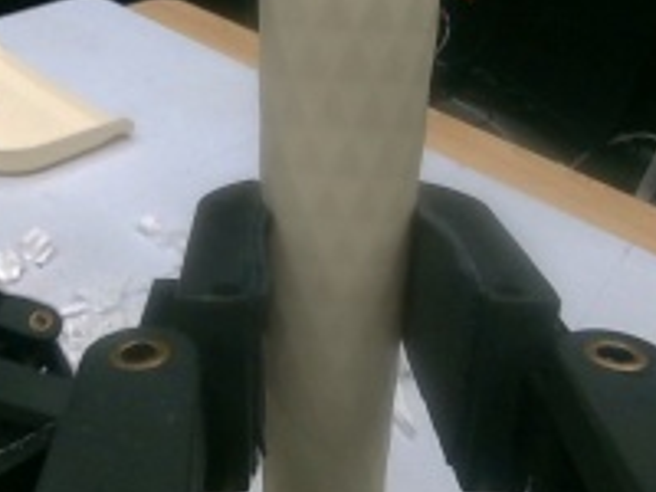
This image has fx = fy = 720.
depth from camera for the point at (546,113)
74.2 inches

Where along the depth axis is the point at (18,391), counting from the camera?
5.4 inches

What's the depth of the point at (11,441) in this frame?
5.6 inches

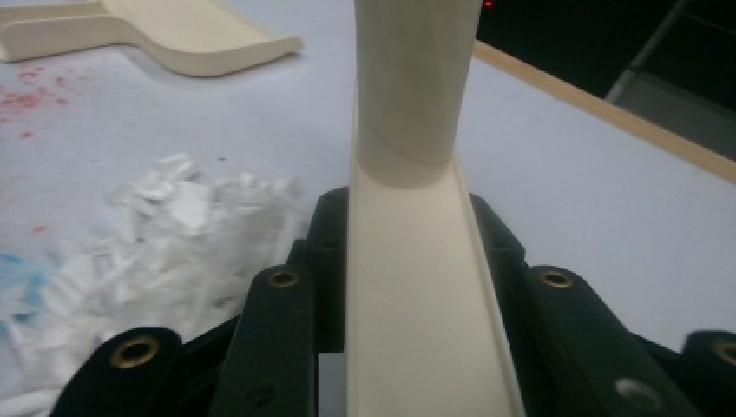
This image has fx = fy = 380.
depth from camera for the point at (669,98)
51.2 inches

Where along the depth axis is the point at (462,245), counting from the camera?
3.2 inches

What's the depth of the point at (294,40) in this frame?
11.2 inches

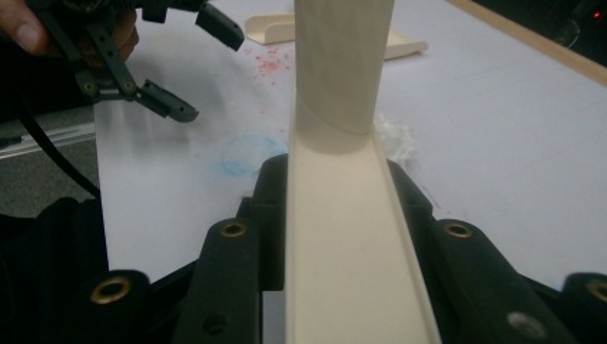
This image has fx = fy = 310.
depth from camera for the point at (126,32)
9.4 inches

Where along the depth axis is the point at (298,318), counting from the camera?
2.4 inches

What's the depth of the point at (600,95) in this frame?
12.9 inches

